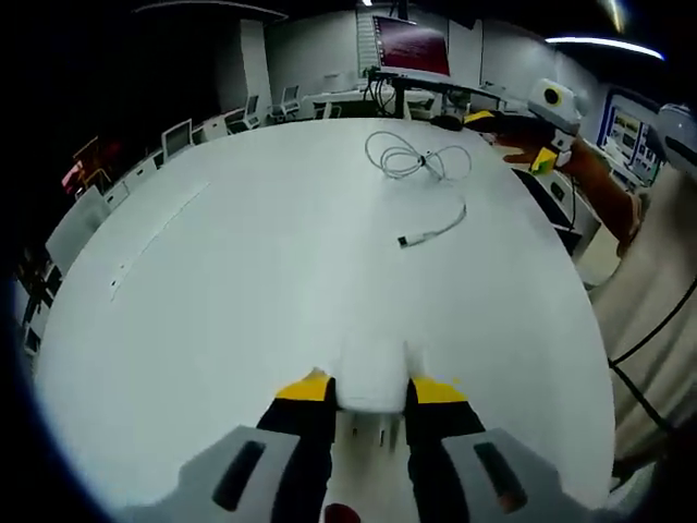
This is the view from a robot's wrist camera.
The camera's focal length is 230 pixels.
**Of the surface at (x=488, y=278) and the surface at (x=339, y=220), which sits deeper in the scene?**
the surface at (x=339, y=220)

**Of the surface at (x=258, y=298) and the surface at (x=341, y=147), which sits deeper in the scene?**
the surface at (x=341, y=147)

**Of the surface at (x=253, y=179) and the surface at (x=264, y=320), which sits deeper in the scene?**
the surface at (x=253, y=179)

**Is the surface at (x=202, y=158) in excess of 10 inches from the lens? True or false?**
true

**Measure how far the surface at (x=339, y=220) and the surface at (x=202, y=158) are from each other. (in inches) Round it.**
about 25 inches

